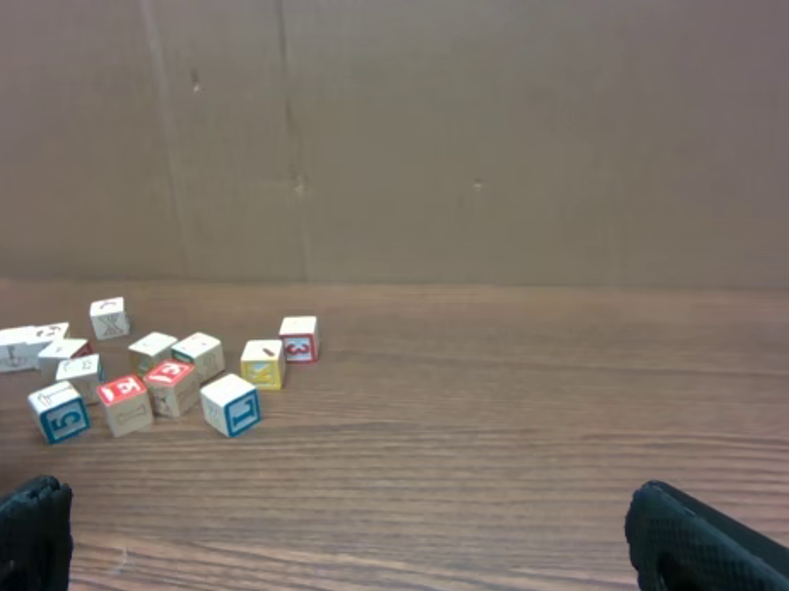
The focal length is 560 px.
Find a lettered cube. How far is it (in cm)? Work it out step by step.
Pixel: (169, 378)
Opposite edges: (166, 360), (182, 414)
Size in pixels = √((182 - 166)² + (414 - 360)²) = 56 px
Actual size ≈ 4.5 cm
Distance from the camera = focal length × actual size / size in pixels = 560 × 4.5 / 56 = 45.0 cm
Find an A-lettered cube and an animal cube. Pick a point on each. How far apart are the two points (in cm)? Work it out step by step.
A-lettered cube: pixel (55, 402), depth ≈ 40.1 cm
Animal cube: pixel (229, 395), depth ≈ 39.6 cm
Gap across the image ≈ 12.9 cm
Depth gap = 40.1 - 39.6 = 0.5 cm
Straight-line distance = √(gap across the image² + depth gap²) = √(12.9² + 0.5²) = 12.9 cm
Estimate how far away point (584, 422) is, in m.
0.396
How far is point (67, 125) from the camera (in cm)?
61.4
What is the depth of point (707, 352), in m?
0.470
